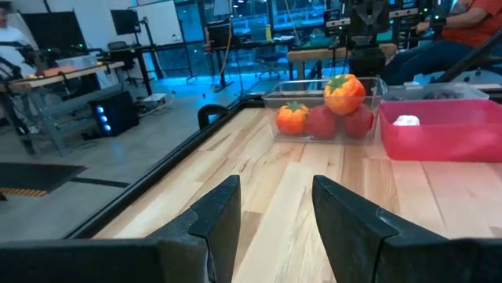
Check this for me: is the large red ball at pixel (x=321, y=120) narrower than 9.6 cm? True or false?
True
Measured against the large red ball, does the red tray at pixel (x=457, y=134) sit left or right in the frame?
Right
